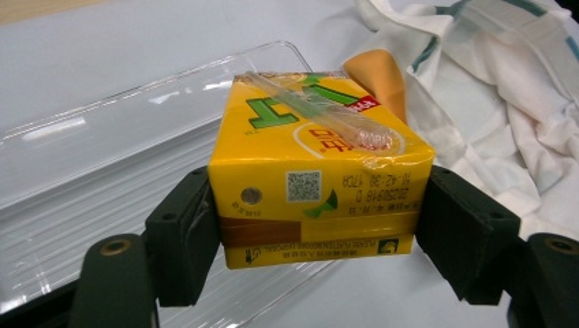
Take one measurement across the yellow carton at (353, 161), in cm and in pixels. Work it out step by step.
Physical size ≈ 6.2 cm
Opposite edges: (209, 175), (433, 154)
Apparent size = √((433 - 209)² + (175 - 154)²) = 225 px
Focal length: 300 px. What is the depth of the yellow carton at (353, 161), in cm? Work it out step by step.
Depth = focal length × physical size / apparent size = 300 × 6.2 / 225 = 8.3 cm
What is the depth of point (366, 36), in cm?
36.3
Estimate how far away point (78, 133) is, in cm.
24.6
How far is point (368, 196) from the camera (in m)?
0.084
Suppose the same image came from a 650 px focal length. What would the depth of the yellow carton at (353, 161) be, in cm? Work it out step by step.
Depth = focal length × physical size / apparent size = 650 × 6.2 / 225 = 17.9 cm
